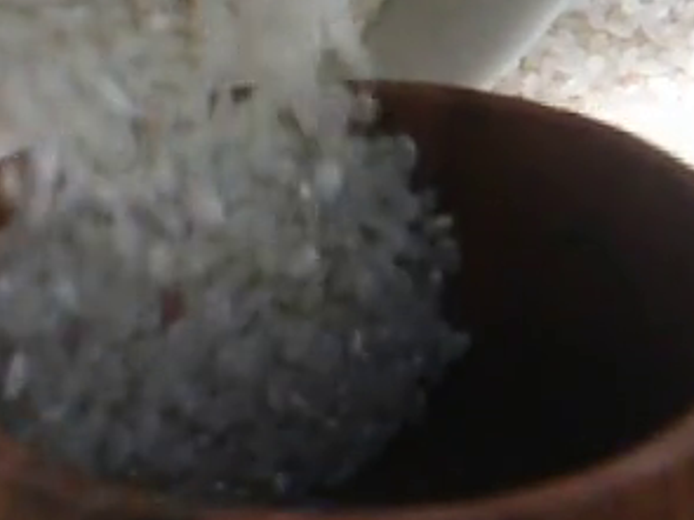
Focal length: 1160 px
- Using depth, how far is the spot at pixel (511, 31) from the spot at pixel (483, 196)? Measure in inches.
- about 1.4 in
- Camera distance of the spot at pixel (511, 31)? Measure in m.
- about 0.151 m
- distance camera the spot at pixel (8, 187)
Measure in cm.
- about 10.8 cm
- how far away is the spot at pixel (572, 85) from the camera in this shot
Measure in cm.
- about 17.4 cm
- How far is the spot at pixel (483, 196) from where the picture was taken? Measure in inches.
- about 4.9 in
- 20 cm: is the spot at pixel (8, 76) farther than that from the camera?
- no
